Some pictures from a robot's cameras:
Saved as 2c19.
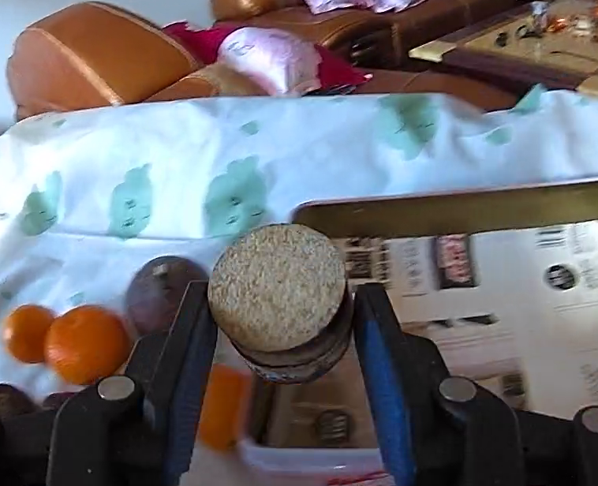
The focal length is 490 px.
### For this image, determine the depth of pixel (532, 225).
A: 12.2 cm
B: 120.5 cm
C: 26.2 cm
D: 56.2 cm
C

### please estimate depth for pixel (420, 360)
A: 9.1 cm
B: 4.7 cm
A

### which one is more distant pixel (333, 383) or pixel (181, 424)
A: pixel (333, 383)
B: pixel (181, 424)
A

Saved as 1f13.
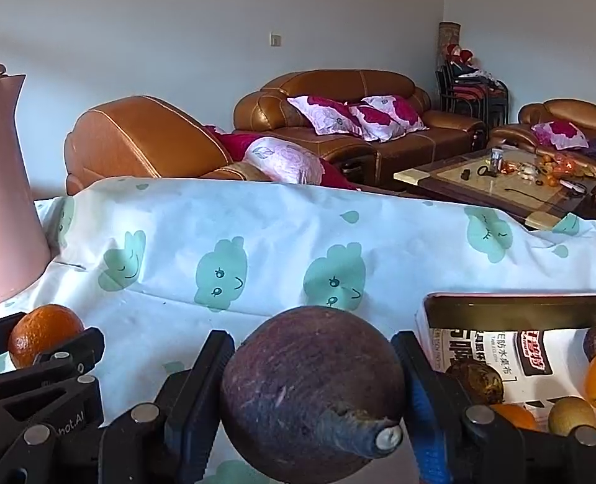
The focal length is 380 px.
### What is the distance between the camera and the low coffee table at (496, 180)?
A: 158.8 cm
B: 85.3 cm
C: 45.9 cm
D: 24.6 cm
A

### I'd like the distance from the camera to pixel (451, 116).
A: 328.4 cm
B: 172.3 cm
A

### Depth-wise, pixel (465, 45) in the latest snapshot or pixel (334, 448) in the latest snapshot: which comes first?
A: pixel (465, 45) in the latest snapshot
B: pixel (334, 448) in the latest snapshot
B

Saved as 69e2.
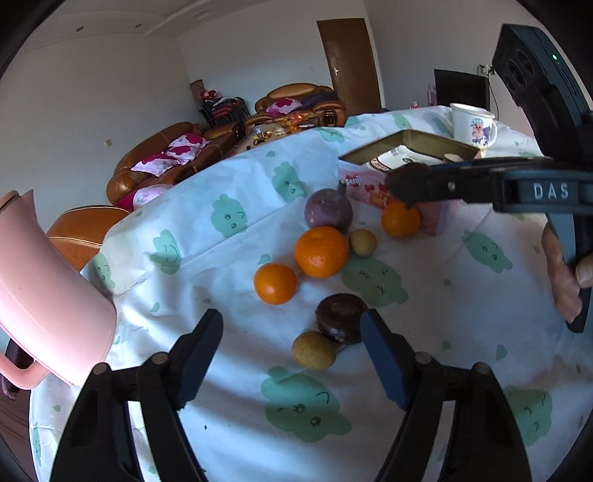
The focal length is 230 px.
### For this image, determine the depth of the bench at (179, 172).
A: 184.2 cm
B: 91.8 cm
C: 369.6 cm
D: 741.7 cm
A

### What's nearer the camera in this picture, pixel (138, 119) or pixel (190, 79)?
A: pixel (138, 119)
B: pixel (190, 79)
A

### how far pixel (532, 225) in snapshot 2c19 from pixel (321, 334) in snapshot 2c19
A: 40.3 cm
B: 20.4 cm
B

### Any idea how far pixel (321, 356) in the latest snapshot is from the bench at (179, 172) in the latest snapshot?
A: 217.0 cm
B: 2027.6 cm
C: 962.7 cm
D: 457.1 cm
A

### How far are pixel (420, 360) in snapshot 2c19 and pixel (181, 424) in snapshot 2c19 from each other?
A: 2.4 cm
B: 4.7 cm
B

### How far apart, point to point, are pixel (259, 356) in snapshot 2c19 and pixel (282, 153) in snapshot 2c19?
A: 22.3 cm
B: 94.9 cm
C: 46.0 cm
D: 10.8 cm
A

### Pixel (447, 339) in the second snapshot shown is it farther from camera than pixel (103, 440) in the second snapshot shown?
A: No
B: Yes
B

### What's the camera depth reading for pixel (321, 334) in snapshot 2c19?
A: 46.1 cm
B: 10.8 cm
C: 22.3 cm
B

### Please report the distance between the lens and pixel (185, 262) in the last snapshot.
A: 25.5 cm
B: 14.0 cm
A

